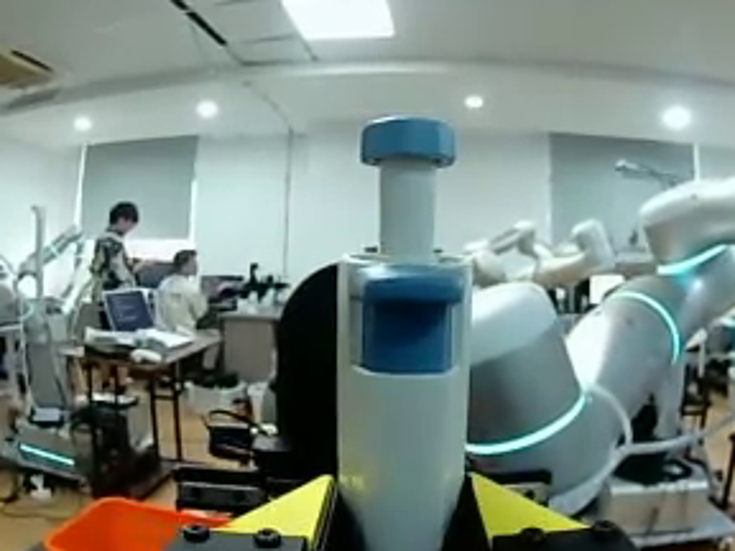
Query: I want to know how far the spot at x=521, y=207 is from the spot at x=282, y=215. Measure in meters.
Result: 2.34
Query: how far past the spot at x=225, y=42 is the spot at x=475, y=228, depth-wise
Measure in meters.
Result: 1.78
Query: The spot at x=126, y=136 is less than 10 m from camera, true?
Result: yes
